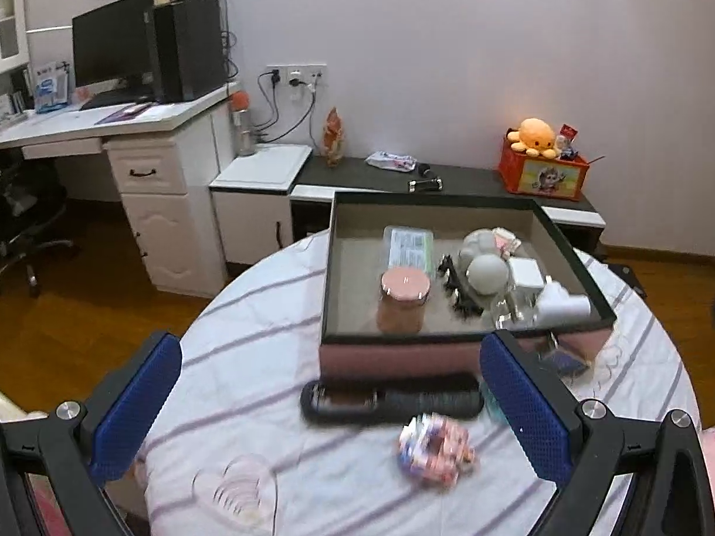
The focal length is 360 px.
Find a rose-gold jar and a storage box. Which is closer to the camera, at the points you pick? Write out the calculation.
Rose-gold jar: pixel (406, 285), depth ≈ 31.5 cm
Storage box: pixel (527, 174), depth ≈ 119.8 cm
Compare the depths: 31.5 < 119.8
Closer to the camera: rose-gold jar
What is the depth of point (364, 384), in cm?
27.8
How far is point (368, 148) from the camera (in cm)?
149.0
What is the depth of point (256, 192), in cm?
124.4
